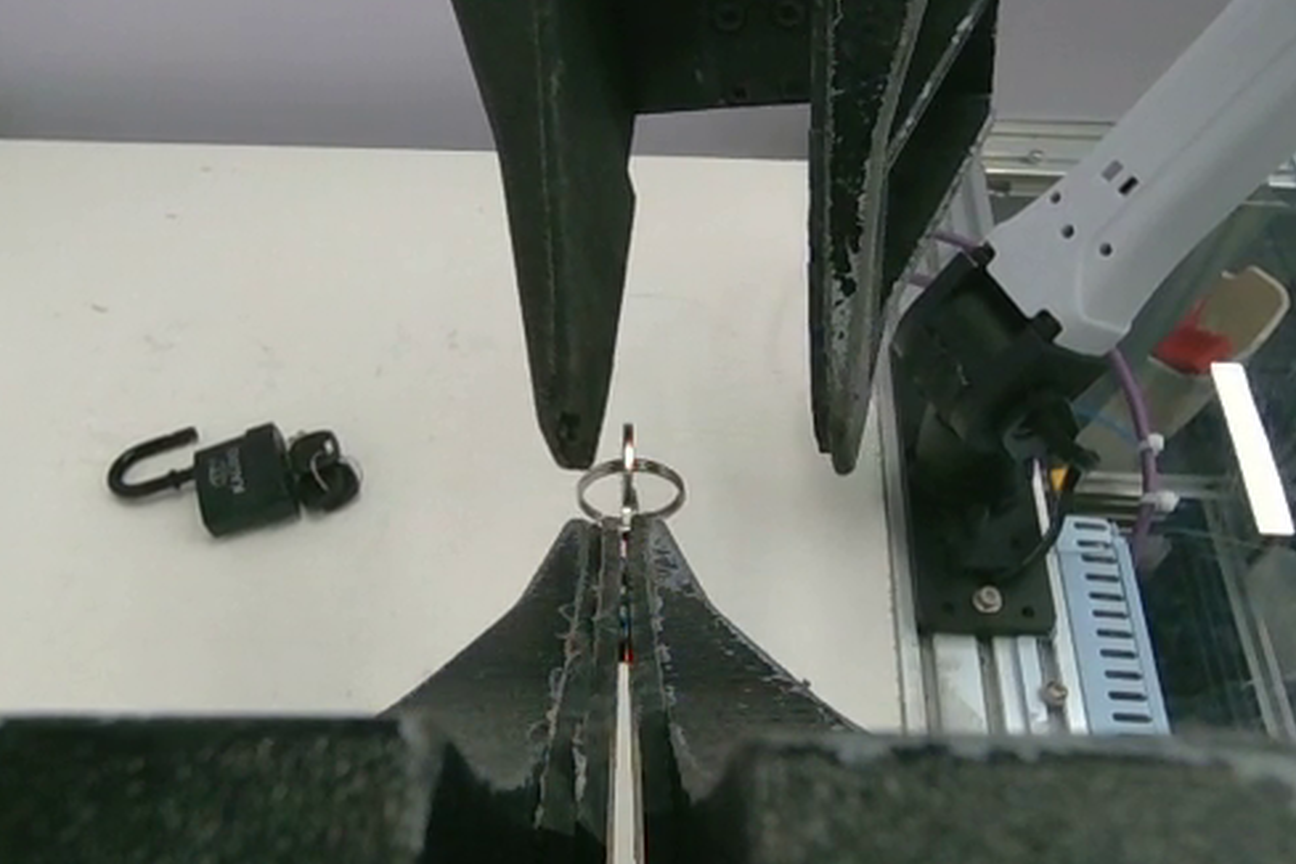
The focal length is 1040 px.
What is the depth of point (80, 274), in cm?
69.2
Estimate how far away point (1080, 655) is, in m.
0.52
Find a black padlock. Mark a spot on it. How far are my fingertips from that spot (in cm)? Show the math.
Where the fingertips would meet: at (624, 542), depth ≈ 14.9 cm
Black padlock: at (255, 478), depth ≈ 56.3 cm
Ahead = object depth − fingertip depth = 56.3 − 14.9 = 41.4 cm
Right of the fingertips ≈ -20.0 cm
Down from the fingertips ≈ 1.6 cm
Distance = √(ahead² + right² + down²) = √(41.4² + (-20.0)² + 1.6²) = 46.0 cm
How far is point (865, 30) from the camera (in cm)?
12.3
